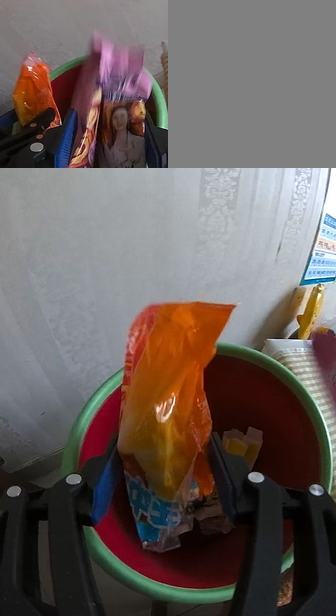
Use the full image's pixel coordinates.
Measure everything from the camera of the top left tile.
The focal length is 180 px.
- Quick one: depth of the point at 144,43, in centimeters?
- Close to 52.7 cm.
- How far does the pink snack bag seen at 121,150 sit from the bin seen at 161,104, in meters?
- I'd say 0.131 m.
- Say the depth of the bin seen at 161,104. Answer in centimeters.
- That's 20.8 cm.
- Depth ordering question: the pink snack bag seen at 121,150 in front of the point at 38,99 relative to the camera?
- yes
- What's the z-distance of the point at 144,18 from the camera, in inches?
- Roughly 18.0 in.
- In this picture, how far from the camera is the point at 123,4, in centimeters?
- 41.5 cm from the camera.
